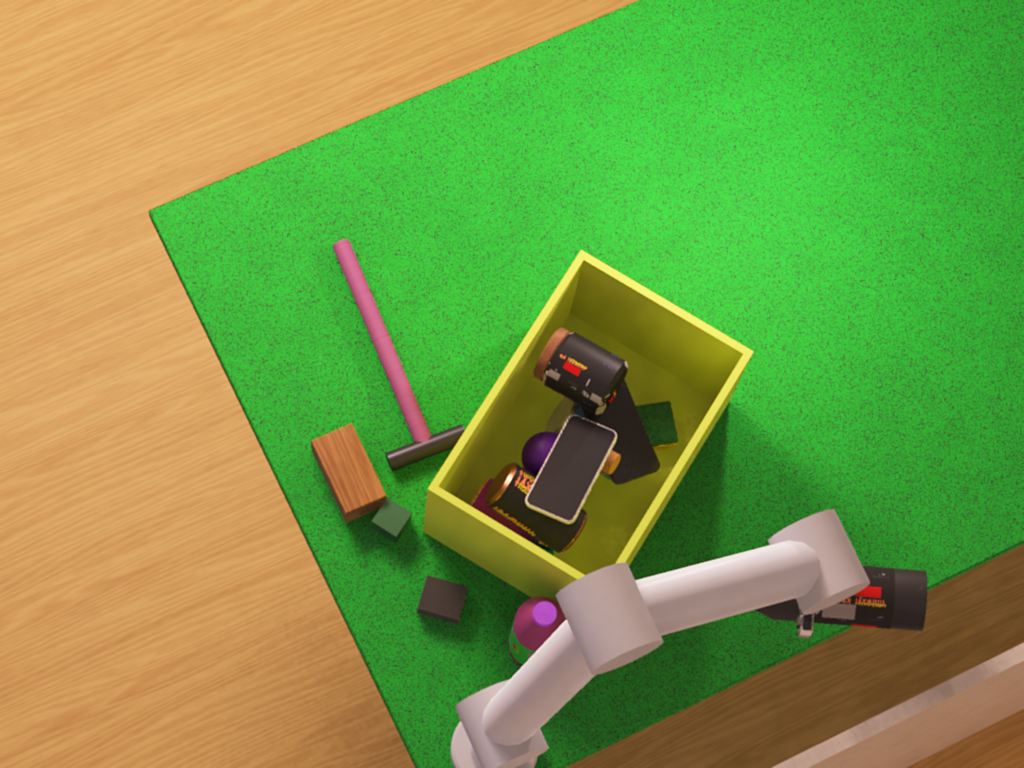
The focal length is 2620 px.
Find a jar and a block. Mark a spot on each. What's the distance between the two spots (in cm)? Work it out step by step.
Jar: pixel (581, 370), depth: about 336.7 cm
Block: pixel (442, 599), depth: about 345.9 cm
Difference across the image: about 35.2 cm
Depth difference = 345.9 - 336.7 = 9.2 cm
Total distance = sqrt(difference across the image^2 + depth difference^2) = sqrt(35.2^2 + 9.2^2) = 36.4 cm
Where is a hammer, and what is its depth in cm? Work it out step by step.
Position in the image: (393, 371)
Edge pixels: (346, 239), (430, 456)
Size in the image = sqrt((430 - 346)^2 + (456 - 239)^2) = 233 px
Actual size: about 33.0 cm
Depth = focal length * actual size / size in the image = 2620 * 33.0 / 233 = 371.1 cm
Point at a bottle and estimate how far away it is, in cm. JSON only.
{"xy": [533, 627], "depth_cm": 331.6}
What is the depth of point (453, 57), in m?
4.720
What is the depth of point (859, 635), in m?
4.448
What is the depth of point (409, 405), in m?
3.539
